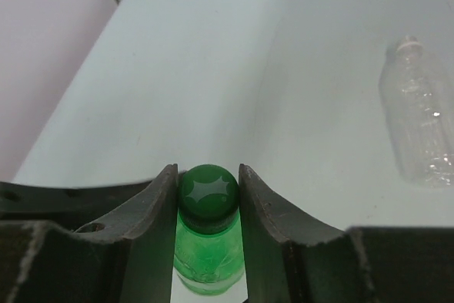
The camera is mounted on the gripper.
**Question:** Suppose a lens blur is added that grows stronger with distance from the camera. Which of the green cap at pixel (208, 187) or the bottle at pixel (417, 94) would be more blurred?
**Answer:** The bottle.

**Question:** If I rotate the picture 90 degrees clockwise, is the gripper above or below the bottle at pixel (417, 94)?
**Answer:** Above.

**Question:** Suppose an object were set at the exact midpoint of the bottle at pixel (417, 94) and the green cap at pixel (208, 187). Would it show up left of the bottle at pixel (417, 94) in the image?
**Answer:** Yes.

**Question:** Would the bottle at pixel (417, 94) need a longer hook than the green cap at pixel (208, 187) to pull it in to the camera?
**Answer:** Yes.

